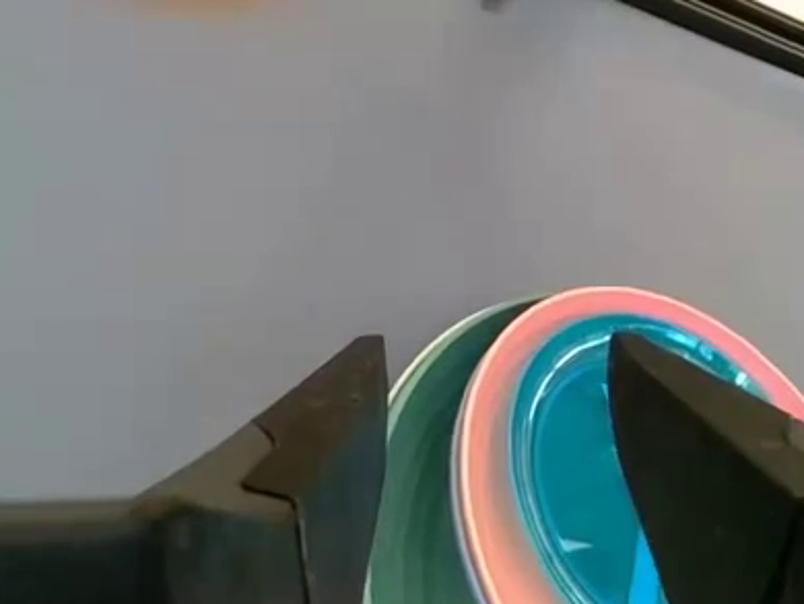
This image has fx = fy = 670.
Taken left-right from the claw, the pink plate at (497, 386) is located 15 millimetres right.
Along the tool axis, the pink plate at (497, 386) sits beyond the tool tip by 132 millimetres.
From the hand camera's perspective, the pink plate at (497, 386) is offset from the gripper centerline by 82 millimetres down.
